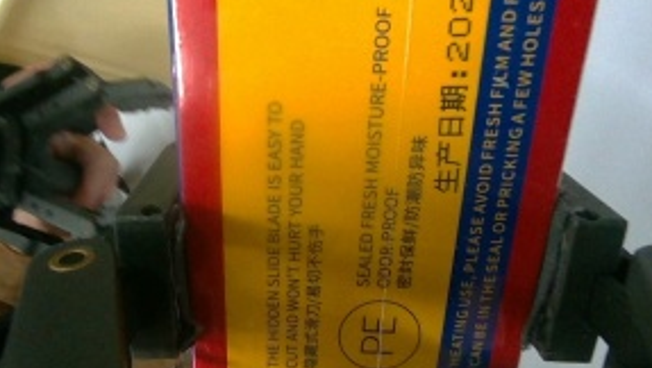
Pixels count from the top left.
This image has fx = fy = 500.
How far is the box at pixel (382, 135) from me, looking through this camera? 0.072 m
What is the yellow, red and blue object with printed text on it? A box of cling film
Compare the depth of pixel (535, 257) and pixel (87, 221). Which is farther? pixel (87, 221)
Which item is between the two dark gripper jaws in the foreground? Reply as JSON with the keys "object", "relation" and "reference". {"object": "printed package", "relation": "between", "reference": "dark gripper jaws"}
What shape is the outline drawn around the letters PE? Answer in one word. Circle
